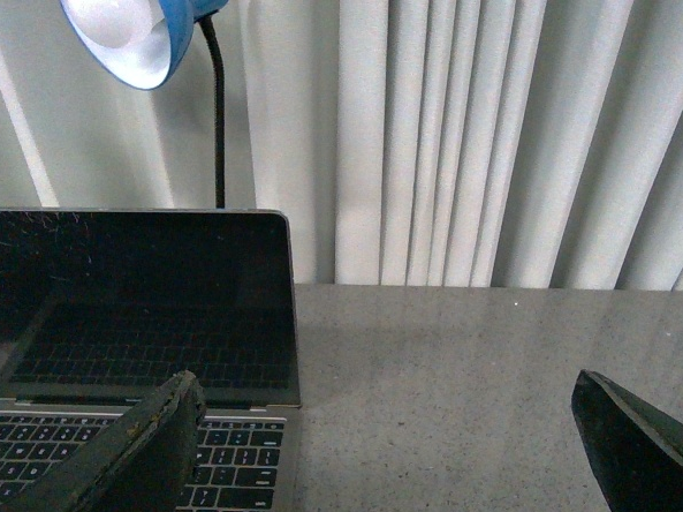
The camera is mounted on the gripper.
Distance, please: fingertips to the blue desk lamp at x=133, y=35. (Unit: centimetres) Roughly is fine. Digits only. 36
